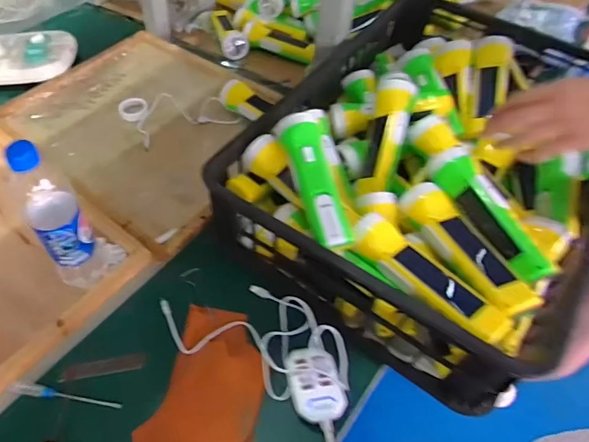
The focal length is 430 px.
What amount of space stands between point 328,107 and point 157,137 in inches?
12.35

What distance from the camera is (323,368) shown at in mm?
498

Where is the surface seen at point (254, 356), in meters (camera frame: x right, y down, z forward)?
(-0.049, 0.157, 0.506)

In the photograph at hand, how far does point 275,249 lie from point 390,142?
220 mm

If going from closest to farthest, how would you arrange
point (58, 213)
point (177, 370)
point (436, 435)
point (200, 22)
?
1. point (58, 213)
2. point (177, 370)
3. point (200, 22)
4. point (436, 435)

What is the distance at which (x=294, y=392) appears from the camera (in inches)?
19.12

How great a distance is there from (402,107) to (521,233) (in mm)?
225

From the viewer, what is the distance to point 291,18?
956mm

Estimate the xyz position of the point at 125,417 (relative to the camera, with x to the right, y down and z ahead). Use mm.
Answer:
(-188, 217, 462)

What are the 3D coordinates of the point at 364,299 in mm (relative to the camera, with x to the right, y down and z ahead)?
(74, 85, 488)

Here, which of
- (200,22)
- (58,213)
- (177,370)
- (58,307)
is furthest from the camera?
(200,22)

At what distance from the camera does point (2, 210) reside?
0.611 meters

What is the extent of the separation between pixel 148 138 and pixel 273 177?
31.8cm

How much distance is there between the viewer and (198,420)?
456 millimetres

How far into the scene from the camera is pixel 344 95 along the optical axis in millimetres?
763

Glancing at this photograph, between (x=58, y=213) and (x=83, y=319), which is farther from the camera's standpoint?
(x=83, y=319)

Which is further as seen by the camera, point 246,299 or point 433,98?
point 433,98

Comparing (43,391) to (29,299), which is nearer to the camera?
(43,391)

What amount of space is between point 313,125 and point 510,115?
0.853 ft

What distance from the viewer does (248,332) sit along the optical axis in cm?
53.0

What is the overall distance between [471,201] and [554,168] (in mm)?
171

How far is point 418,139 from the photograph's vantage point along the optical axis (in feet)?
2.017

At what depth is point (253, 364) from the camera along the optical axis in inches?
19.68
